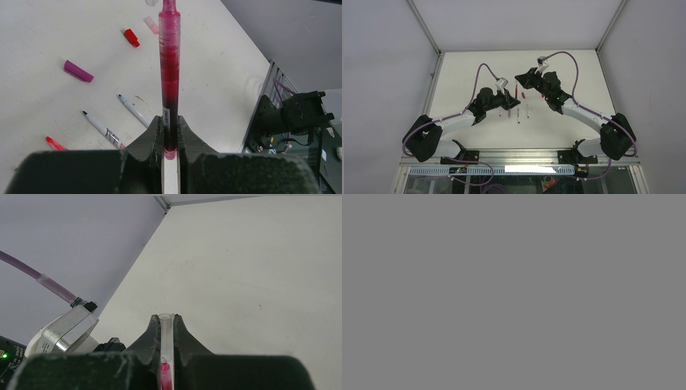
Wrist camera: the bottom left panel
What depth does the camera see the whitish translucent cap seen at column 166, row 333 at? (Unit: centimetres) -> Approximately 10.5 cm
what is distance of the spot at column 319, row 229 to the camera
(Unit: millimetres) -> Approximately 369 mm
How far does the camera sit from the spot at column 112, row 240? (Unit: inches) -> Approximately 29.0 in
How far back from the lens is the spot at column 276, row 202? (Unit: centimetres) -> Approximately 46.3 cm
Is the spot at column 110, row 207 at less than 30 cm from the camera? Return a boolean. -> False
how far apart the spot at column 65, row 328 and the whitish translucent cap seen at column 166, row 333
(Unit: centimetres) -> Approximately 9.6 cm
